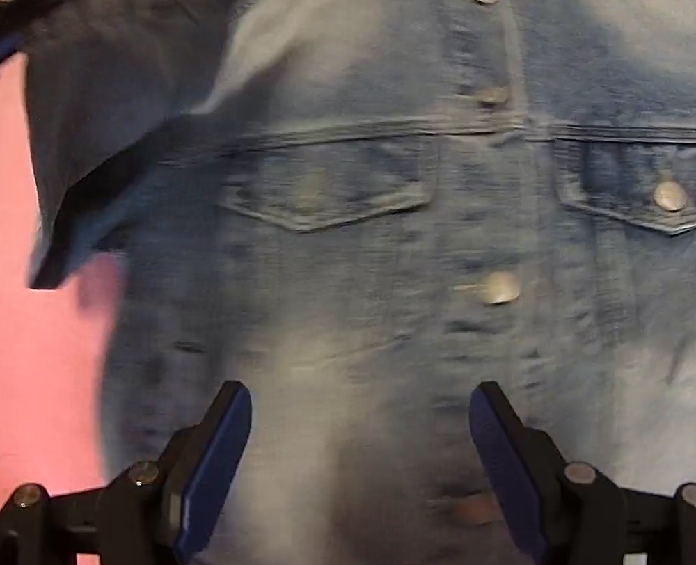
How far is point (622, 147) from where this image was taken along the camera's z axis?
0.172 meters

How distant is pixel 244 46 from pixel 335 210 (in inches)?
6.67

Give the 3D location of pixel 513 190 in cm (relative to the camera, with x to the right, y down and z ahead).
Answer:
(7.9, -4.4, 19.2)

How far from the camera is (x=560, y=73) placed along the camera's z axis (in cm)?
19.1

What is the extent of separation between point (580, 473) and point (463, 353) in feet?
0.368

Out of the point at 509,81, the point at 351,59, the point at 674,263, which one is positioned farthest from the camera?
the point at 351,59

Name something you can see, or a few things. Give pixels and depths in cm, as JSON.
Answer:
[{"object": "denim jacket", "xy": [497, 230], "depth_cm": 19.2}]

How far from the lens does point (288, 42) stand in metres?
0.266

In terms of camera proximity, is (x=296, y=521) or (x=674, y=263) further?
(x=296, y=521)

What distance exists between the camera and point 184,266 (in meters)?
0.260

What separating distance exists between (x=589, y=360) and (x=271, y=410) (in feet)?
0.526

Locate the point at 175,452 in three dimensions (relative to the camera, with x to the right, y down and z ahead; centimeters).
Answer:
(-4.1, 4.0, 9.0)

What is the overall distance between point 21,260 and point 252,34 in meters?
0.350

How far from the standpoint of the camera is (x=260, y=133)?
0.840 ft

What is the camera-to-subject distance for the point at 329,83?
0.800 feet

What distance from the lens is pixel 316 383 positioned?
0.212 meters

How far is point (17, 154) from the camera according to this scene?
1.503 feet

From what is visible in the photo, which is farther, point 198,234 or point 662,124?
point 198,234
